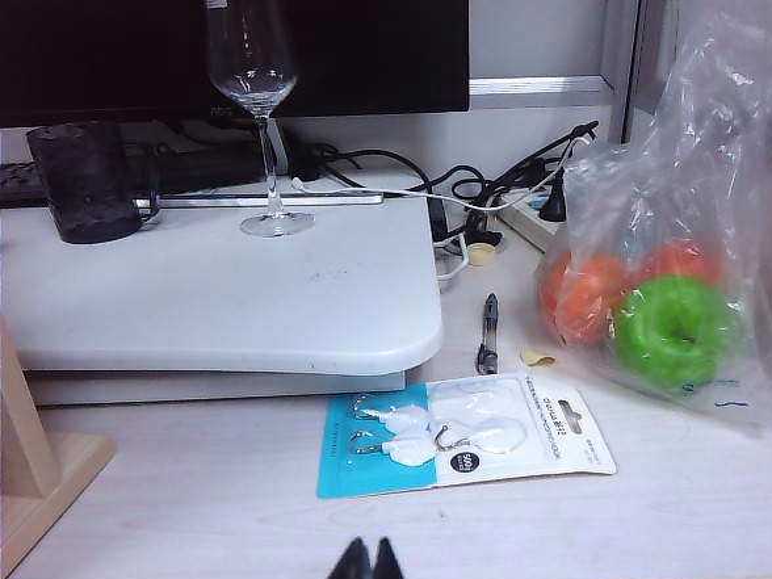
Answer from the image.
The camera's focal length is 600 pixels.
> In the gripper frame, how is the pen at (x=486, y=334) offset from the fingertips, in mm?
51 right, 195 down and 357 forward
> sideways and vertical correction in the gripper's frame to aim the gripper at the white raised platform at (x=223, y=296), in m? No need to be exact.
0.16 left and 0.15 down
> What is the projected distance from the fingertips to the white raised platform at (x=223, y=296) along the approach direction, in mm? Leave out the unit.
334
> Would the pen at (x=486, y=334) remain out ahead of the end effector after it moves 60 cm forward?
no
